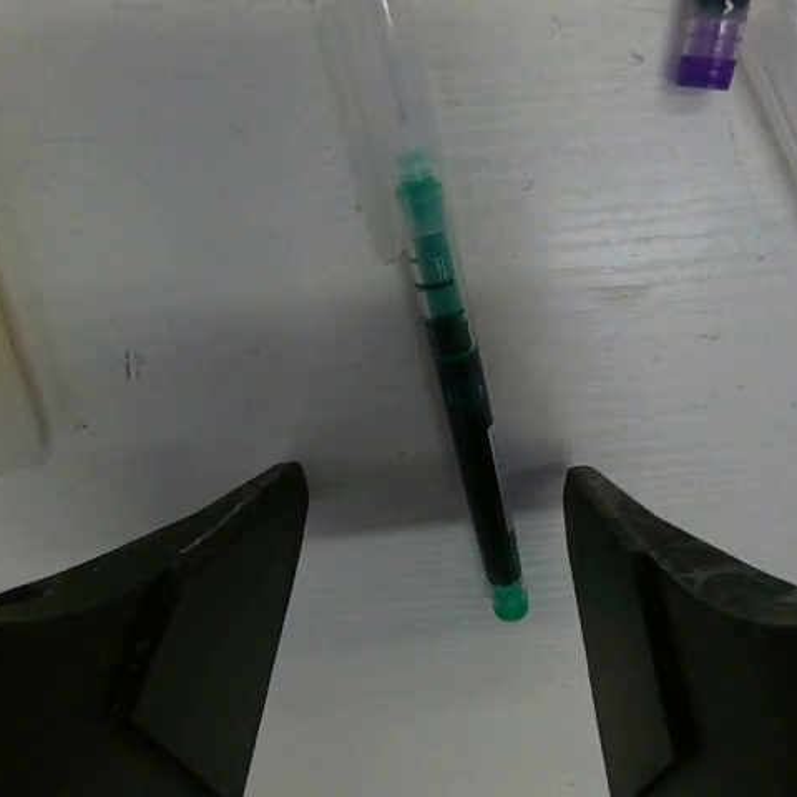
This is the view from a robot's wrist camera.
From the hand's current position, the purple pen is to the right.
In the gripper's forward direction, the gap from the tips to the purple pen measures 4 cm.
